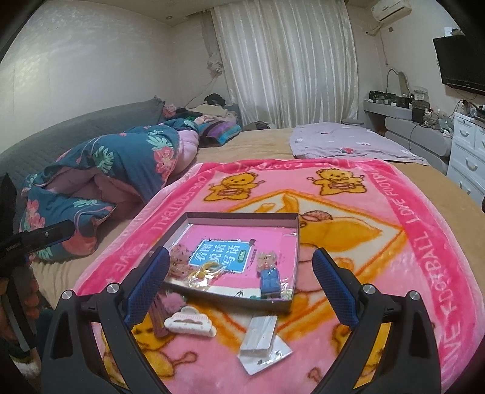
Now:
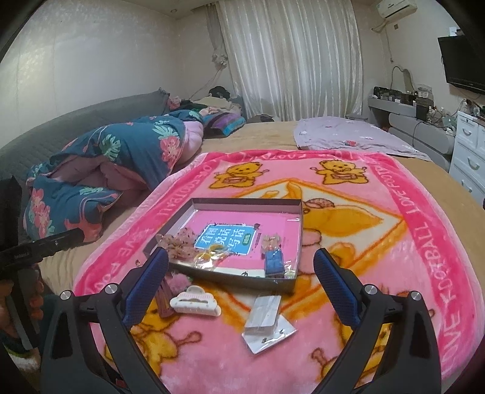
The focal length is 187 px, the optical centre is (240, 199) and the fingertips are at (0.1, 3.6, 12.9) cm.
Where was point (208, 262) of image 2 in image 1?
[202, 281]
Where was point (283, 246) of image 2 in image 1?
[279, 264]
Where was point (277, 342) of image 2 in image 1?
[273, 363]
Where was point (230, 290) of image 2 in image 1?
[226, 309]
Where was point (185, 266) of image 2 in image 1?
[179, 285]
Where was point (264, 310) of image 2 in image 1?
[259, 332]
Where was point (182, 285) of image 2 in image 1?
[176, 305]
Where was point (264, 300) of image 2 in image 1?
[259, 321]
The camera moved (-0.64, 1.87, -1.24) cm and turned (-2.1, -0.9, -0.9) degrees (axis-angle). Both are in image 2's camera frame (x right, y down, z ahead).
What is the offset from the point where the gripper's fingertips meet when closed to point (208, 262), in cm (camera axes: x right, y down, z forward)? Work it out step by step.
In image 1: (202, 281)
Lens distortion: too large to triangulate
Depth ≈ 32.3 cm
Right of the camera ≈ -5.8 cm
Down from the camera ≈ 11.6 cm
From the fingertips = (right, down, depth) - fingertips = (-5.8, 11.6, 32.3) - (0.1, 3.6, 12.9) = (-5.9, 8.0, 19.4) cm
Would closing now pinch that exact spot? no
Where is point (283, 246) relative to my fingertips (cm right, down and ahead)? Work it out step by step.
In image 1: (279, 264)
Lens distortion: too large to triangulate
Depth ≈ 34.5 cm
Right of the camera ≈ 8.3 cm
Down from the camera ≈ 9.2 cm
From the fingertips = (right, down, depth) - fingertips = (8.3, 9.2, 34.5) - (0.1, 3.6, 12.9) = (8.2, 5.6, 21.6) cm
Would closing now pinch that exact spot? no
